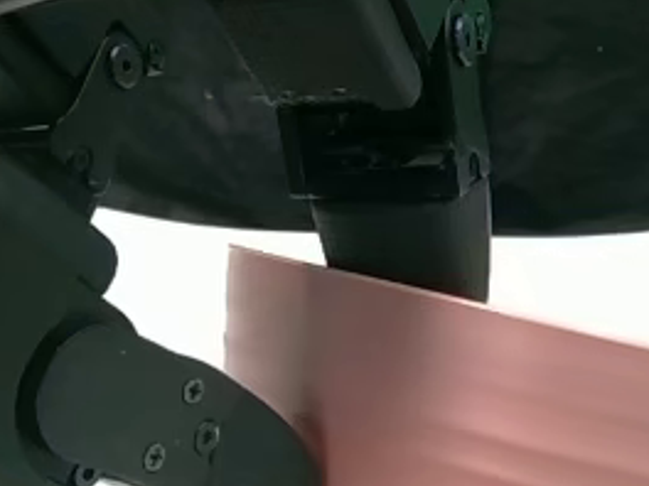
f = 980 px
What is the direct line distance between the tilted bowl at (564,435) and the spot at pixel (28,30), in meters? 0.086 m.
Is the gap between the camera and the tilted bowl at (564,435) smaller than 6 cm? No.
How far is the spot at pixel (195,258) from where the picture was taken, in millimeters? 479 mm.
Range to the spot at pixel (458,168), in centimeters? 14.2 cm.
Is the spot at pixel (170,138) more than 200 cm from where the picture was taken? No.
